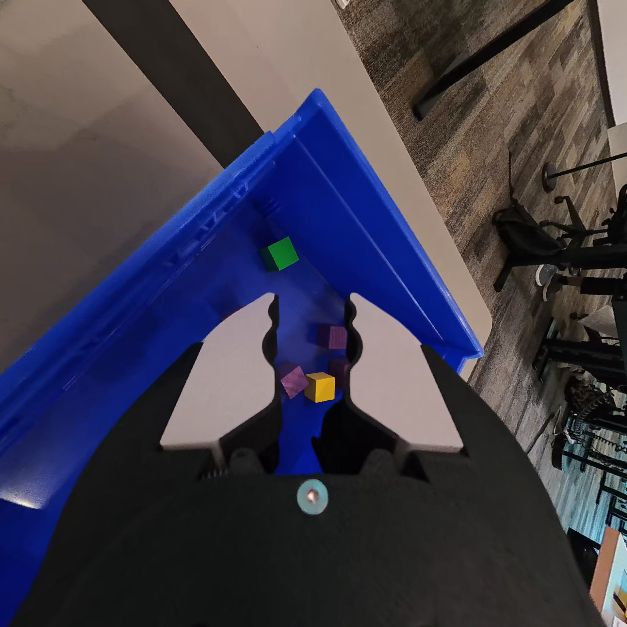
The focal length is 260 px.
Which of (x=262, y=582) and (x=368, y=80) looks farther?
(x=368, y=80)

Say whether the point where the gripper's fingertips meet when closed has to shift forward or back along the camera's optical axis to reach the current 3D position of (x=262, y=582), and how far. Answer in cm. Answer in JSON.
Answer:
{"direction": "back", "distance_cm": 10.4}

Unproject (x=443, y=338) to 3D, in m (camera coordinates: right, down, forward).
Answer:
(0.109, 0.021, 0.221)

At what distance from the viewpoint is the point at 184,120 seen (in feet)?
0.592

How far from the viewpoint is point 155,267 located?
0.333ft

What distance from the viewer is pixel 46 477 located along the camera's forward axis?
0.153m

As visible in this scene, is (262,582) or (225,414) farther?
(225,414)

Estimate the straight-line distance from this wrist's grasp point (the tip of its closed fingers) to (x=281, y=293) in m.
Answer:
0.086

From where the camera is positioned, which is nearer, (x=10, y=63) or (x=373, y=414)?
(x=373, y=414)

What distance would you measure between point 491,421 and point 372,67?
1.600 m

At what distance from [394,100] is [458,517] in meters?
1.655

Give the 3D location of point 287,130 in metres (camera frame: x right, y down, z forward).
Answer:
(-0.012, -0.085, 0.122)

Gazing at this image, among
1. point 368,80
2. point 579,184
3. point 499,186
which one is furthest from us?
point 579,184

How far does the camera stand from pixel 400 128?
1.301 metres

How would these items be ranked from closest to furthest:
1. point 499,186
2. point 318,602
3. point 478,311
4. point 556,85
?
1. point 318,602
2. point 478,311
3. point 499,186
4. point 556,85

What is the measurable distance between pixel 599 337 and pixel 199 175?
3762 millimetres

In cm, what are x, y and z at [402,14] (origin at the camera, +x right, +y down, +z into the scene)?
(42.6, -142.3, 125.4)

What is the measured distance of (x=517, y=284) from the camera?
6.847 feet

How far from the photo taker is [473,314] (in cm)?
39.5

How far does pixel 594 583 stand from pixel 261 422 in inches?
55.87

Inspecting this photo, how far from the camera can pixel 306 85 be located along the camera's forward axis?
0.227 meters

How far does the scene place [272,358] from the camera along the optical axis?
10.7 cm

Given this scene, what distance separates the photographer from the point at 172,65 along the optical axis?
0.175 m

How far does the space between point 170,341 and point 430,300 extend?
187mm

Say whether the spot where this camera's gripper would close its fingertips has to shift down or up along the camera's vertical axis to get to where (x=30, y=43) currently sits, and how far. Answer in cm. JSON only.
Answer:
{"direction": "up", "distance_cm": 13.6}

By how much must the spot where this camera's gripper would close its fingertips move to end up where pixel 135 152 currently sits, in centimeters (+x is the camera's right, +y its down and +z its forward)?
(-11.3, -9.4, 2.3)

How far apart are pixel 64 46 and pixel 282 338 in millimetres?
220
